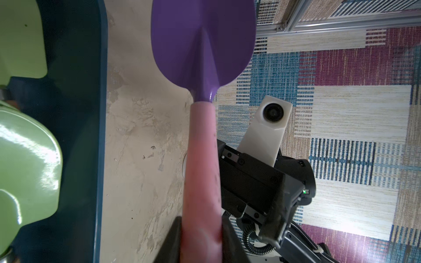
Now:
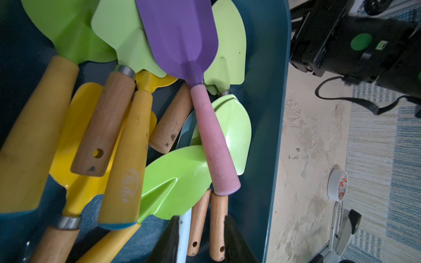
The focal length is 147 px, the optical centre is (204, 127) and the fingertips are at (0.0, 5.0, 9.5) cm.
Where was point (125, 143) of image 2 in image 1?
out of view
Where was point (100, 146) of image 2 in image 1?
out of view
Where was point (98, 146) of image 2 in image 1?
out of view
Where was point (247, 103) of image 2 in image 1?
[59, 107]
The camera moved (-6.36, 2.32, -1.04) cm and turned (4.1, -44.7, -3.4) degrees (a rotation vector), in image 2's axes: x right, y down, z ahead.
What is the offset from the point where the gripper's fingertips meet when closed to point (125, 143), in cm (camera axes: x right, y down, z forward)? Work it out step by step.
In image 1: out of view, so can't triangulate
Depth by eye ~ 11.7 cm
Right of the camera = (x - centre x) * depth / focal length = (125 - 204) * 11.7 / 147 = -6.3 cm
Down from the camera = (y - centre y) * depth / focal length = (143 - 127) * 11.7 / 147 = 1.3 cm
From the fingertips = (right, down, depth) - fingertips = (-6.3, 1.3, 11.7) - (0.0, 5.0, 9.5) = (-6.3, -3.7, 2.2) cm
Would the fingertips close on that exact spot? no
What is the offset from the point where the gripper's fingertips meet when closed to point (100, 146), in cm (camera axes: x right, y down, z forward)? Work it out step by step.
In image 1: out of view, so can't triangulate
Depth by eye ~ 11.3 cm
Right of the camera = (x - centre x) * depth / focal length = (100 - 204) * 11.3 / 147 = -8.0 cm
Down from the camera = (y - centre y) * depth / focal length = (146 - 127) * 11.3 / 147 = 1.5 cm
From the fingertips = (right, down, depth) - fingertips = (-8.0, 1.5, 11.3) - (0.0, 5.0, 9.5) = (-8.0, -3.5, 1.8) cm
Would the fingertips close on that exact spot? no
